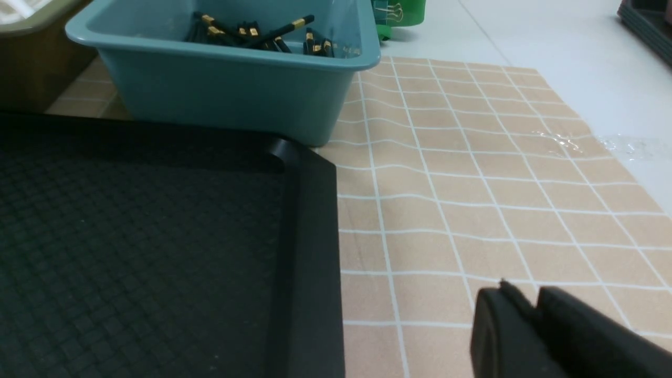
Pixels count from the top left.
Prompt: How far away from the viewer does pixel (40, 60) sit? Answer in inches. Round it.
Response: around 15in

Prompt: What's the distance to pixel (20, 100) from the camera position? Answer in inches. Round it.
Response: around 15in

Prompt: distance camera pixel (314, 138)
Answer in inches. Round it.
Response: around 16in

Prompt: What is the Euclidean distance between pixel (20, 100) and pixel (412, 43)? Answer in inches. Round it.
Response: around 19in

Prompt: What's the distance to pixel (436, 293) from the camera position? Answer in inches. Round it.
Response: around 12in

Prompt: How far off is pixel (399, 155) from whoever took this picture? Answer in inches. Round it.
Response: around 17in

